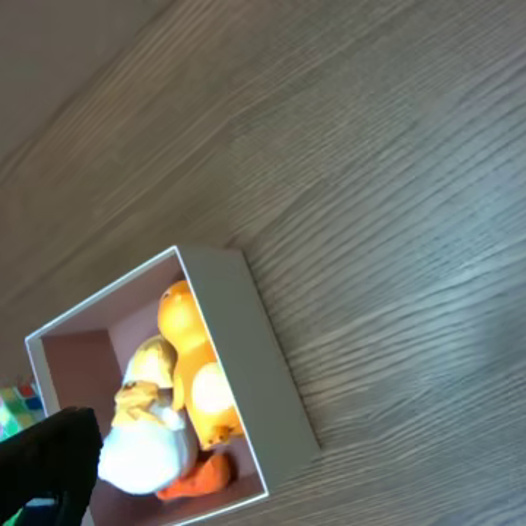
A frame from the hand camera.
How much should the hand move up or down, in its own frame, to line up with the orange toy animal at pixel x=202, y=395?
17.7 centimeters down
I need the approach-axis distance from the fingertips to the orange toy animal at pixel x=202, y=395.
21.9 centimeters
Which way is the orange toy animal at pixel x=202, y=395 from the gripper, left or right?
left
